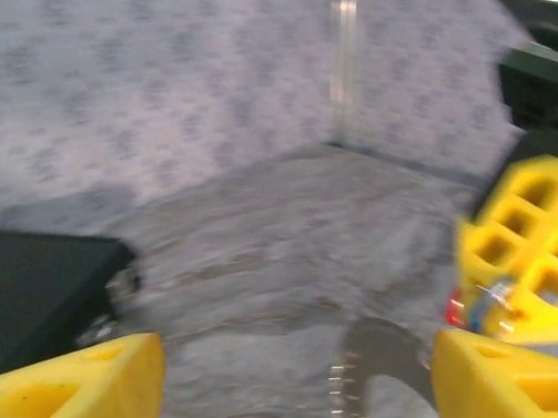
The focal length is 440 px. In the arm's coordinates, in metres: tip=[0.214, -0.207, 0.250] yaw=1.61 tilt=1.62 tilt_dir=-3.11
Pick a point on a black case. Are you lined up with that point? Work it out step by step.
Black case: pixel (7, 292)
Where the gripper would land if it went straight down: below the image
Offset right in the image ≈ -0.253 m
Offset up in the image ≈ 0.241 m
Image right, in the arm's axes = (cos(yaw), sin(yaw)) = (cos(1.61), sin(1.61)) = (-0.039, 0.999)
Image up, in the arm's axes = (-sin(yaw), cos(yaw)) = (-0.999, -0.039)
Move = offset right * image right + offset up * image up = -0.253 * (-0.039, 0.999) + 0.241 * (-0.999, -0.039) = (-0.231, -0.262) m
New position = tip + move = (0.214, -0.207) + (-0.231, -0.262) = (-0.017, -0.469) m
Distance to move = sqrt((-0.231)^2 + (-0.262)^2) = 0.349 m
Lined up (within 0.02 m)? 0.349 >= 0.02, so no
